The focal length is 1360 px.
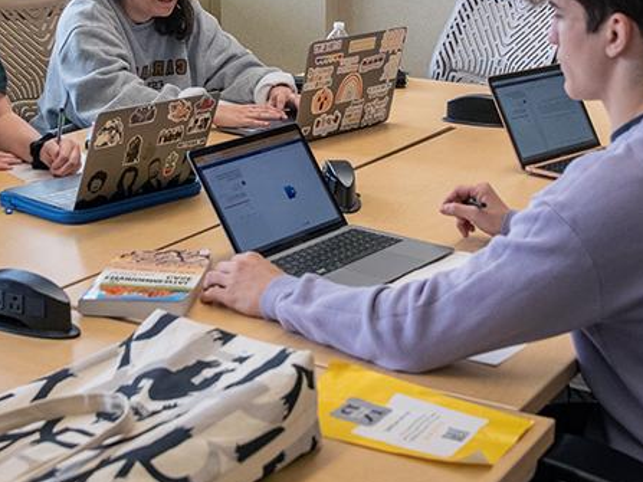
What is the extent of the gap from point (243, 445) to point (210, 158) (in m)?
0.83

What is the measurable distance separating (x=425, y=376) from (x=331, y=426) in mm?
219

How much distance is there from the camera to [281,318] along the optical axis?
74.8 inches

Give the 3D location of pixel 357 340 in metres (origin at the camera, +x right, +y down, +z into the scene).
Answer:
(0.05, 0.13, 1.80)

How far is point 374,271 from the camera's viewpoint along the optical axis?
220 cm

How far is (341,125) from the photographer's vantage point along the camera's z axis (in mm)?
3301

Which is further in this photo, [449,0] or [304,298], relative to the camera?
[449,0]

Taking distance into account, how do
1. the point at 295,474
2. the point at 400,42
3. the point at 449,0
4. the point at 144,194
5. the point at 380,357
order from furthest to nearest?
1. the point at 449,0
2. the point at 400,42
3. the point at 144,194
4. the point at 380,357
5. the point at 295,474

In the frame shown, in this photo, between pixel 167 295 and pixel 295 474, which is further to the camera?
pixel 167 295

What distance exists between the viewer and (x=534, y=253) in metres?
1.68

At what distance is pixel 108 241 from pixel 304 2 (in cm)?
347

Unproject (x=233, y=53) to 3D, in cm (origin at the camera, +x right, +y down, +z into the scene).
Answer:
(-24, -52, 375)

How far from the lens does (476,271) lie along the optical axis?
67.7 inches

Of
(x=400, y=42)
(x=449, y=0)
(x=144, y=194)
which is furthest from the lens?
(x=449, y=0)

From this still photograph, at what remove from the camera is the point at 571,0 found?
1.81 meters

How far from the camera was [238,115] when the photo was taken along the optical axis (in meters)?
3.44

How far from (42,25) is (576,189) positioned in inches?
107

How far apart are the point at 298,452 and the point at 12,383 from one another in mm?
437

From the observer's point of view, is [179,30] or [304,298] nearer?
[304,298]

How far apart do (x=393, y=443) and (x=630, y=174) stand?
1.42ft

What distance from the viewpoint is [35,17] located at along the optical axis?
4.04 m

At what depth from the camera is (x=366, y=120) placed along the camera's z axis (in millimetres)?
3381

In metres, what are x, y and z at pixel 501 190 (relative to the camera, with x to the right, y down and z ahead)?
(0.37, -0.11, 2.86)
